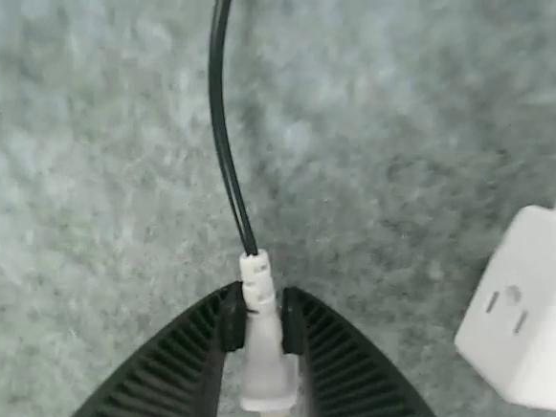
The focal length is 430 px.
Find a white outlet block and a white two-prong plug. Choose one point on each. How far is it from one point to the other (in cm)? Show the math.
White outlet block: at (529, 326), depth ≈ 11.0 cm
White two-prong plug: at (265, 368), depth ≈ 12.1 cm
Gap across the image ≈ 6.9 cm
Depth gap = 12.1 − 11.0 = 1.1 cm
Distance = √(gap across the image² + depth gap²) = √(6.9² + 1.1²) = 7.0 cm
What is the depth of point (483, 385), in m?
0.144
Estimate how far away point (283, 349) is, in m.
0.118
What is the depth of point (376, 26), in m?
0.112
